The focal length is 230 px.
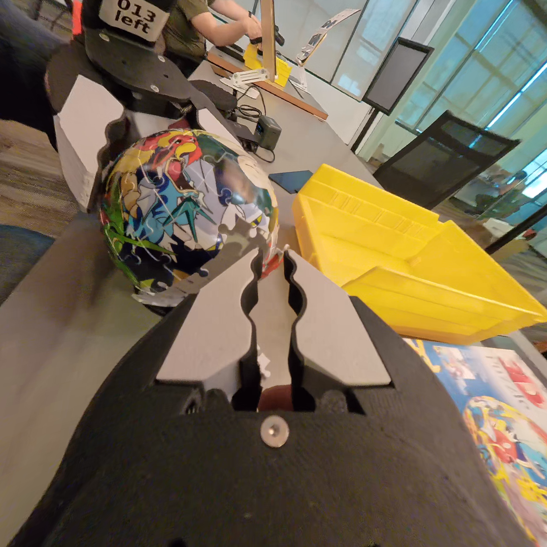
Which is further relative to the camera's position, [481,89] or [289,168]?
[481,89]

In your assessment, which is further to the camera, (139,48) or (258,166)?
(139,48)

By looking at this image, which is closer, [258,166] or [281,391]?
[258,166]

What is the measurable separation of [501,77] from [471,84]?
1.703 ft

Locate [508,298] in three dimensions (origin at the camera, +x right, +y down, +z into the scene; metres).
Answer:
(0.325, 0.035, 0.317)

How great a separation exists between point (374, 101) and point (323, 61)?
3534 millimetres

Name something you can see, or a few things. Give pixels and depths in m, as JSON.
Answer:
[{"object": "desk", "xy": [59, 340], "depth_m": 0.155}, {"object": "ball", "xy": [186, 213], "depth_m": 0.122}]

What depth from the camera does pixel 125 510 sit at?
3.9 centimetres

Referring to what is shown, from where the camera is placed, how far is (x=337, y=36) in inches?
143.99

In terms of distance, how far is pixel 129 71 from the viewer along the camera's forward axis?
167mm

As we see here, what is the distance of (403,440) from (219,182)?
13.0 cm

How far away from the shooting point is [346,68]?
156.84 inches

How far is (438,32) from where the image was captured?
3.604 m

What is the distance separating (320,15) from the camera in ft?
11.395

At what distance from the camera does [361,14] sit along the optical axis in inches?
138.50

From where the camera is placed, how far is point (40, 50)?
0.647 feet

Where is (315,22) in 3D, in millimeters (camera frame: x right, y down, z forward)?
(647, -3848, 3512)

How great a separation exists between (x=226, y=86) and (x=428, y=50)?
1060 mm
